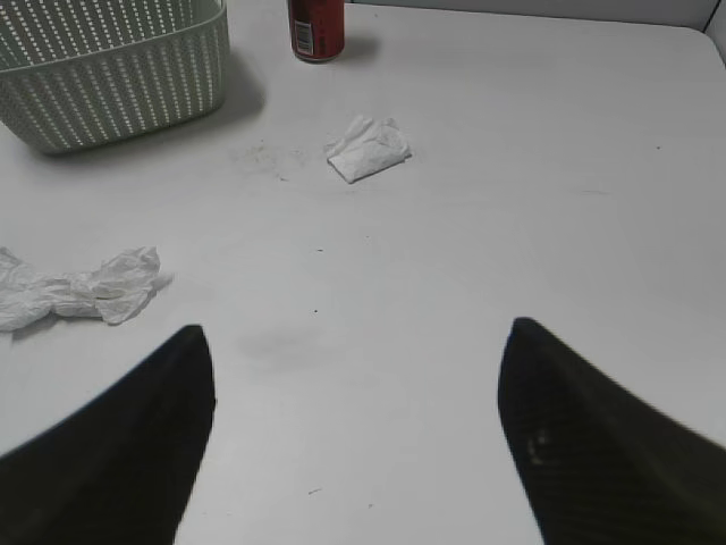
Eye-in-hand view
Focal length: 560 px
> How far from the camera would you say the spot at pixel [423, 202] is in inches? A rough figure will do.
Roughly 17 inches.
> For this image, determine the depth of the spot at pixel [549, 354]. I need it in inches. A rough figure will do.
About 4 inches.
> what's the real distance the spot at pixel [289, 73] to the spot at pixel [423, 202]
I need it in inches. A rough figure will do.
It's about 8 inches.
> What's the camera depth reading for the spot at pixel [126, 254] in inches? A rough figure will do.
Close to 15 inches.
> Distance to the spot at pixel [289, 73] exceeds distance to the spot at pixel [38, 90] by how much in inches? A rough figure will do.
By about 5 inches.
